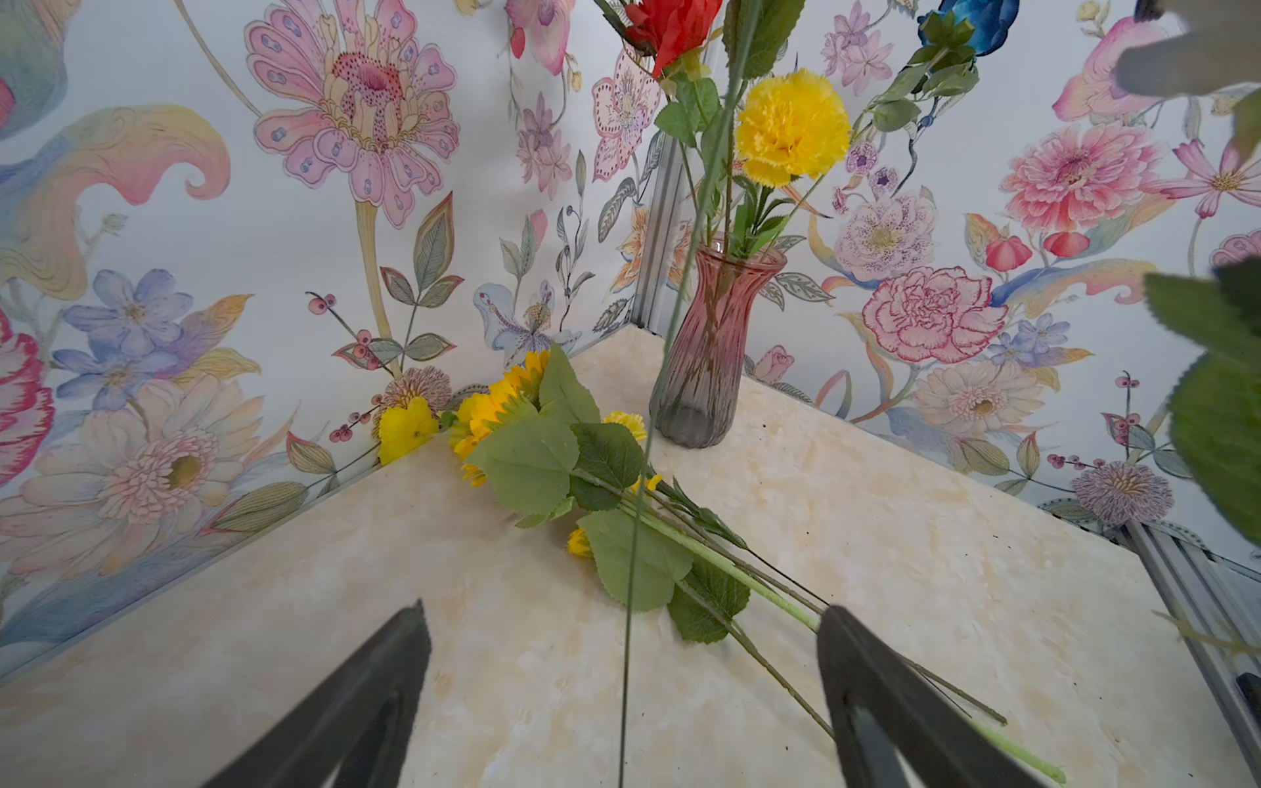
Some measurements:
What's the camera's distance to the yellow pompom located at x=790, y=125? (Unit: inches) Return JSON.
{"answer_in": 10.6}
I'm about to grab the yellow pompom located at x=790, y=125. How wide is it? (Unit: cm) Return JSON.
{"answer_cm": 7.0}
